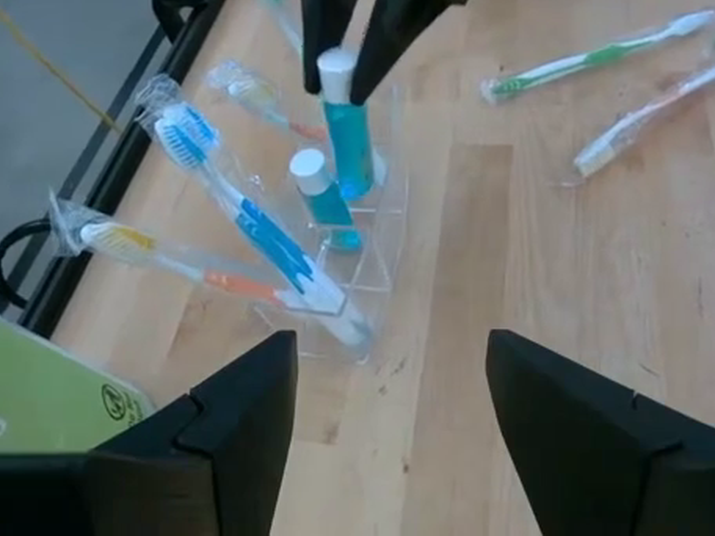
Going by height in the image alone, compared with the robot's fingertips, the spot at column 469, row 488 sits lower.
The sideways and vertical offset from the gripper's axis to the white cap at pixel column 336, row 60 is 1.4 cm to the left and 6.2 cm up.
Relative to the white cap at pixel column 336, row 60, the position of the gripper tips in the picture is lower.
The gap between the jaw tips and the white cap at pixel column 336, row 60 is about 18.9 cm.
